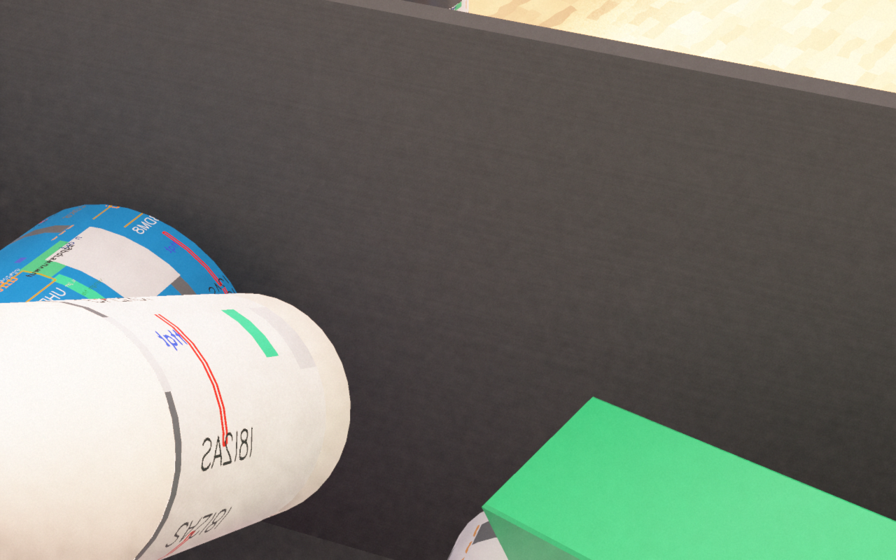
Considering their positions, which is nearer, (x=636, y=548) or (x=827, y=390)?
(x=636, y=548)

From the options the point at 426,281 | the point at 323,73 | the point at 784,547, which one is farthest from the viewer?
the point at 426,281

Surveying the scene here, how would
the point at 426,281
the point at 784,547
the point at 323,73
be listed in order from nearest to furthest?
the point at 784,547, the point at 323,73, the point at 426,281

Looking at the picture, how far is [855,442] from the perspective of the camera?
0.388 meters

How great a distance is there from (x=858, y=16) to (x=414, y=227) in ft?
5.473

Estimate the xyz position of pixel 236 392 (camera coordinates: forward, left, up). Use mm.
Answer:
(286, 42, -22)

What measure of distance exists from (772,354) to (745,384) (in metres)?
0.014

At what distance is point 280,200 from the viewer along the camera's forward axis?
40.4cm

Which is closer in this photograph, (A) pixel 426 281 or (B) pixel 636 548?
(B) pixel 636 548

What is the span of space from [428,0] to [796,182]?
280mm

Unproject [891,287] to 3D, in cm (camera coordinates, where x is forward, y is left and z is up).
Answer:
(35.2, -10.9, -0.2)

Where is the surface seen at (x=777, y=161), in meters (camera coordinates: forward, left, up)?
(0.340, -0.078, 0.028)

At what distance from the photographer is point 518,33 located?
0.343 metres

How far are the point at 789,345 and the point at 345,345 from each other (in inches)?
5.25

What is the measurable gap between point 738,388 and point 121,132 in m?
0.186

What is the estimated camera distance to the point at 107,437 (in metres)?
0.243

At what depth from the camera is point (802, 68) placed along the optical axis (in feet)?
6.010

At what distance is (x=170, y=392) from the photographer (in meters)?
0.262

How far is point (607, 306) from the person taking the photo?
1.271 feet

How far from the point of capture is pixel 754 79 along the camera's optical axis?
32.9cm

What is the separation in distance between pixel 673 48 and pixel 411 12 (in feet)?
5.129

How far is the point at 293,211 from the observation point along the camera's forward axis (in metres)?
0.404
